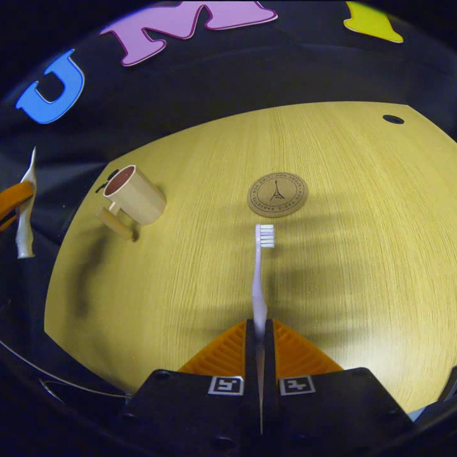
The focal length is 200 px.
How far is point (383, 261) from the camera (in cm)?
20.3
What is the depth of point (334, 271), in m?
0.21
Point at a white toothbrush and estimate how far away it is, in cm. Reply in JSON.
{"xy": [260, 238], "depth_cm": 17.9}
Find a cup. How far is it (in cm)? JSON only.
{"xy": [136, 197], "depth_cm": 29.3}
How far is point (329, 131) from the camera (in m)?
0.36
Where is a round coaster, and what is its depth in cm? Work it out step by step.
Location: (277, 194)
Endpoints: (248, 194), (306, 194)
Size in the image = 306 - 248 = 58 px
Real size ~ 8.9 cm
Depth = focal length * real size / size in the image = 200 * 8.9 / 58 = 30.7 cm
